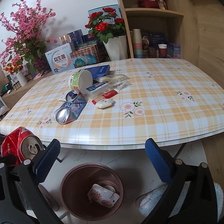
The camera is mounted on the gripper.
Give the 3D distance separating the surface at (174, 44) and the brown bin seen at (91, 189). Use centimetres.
118.4
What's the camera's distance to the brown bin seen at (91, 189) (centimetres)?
48.5
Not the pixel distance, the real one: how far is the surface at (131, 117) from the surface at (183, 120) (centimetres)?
13.5
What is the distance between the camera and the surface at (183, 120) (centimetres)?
21.9
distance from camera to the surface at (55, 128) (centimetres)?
26.8
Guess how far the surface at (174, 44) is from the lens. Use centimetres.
61.7
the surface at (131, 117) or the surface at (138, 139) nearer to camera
surface at (138, 139)
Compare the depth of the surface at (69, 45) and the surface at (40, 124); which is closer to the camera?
surface at (40, 124)
